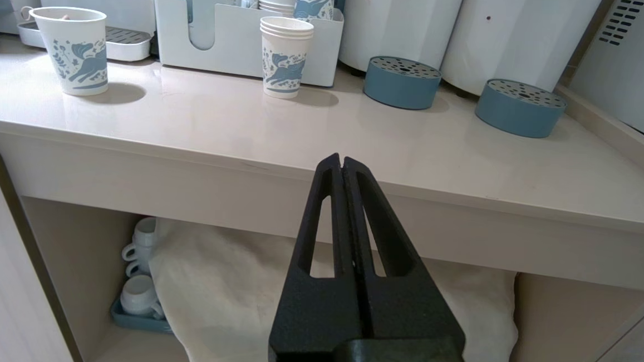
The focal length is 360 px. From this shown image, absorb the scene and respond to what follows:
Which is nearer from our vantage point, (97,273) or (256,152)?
(256,152)

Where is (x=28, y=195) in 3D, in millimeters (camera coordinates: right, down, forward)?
(-358, 18, 429)

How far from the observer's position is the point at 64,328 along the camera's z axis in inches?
22.46

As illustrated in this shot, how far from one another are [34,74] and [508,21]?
2.270 feet

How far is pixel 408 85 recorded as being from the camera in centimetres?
55.3

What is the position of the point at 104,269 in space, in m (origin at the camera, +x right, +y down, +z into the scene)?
(-0.403, 0.164, 0.657)

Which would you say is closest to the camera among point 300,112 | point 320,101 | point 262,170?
point 262,170

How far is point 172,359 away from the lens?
2.246 feet

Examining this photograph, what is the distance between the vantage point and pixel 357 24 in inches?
25.05

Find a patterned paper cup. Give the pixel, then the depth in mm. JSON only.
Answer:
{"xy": [73, 49], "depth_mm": 401}

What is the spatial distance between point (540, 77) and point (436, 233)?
0.38 meters

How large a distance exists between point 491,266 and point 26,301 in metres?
0.65

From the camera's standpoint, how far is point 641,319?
498mm

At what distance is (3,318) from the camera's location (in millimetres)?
544

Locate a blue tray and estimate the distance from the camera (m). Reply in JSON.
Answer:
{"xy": [137, 321], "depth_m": 0.702}

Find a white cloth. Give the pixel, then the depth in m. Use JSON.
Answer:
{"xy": [243, 307], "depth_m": 0.664}

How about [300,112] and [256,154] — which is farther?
[300,112]

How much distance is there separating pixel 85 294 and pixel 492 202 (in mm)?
651

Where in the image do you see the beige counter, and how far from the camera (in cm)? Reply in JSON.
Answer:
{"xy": [310, 139], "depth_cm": 43.3}

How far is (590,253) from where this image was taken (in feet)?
1.40

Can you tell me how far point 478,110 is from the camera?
59.3cm

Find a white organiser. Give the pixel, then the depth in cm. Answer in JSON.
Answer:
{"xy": [221, 40], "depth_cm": 54.7}
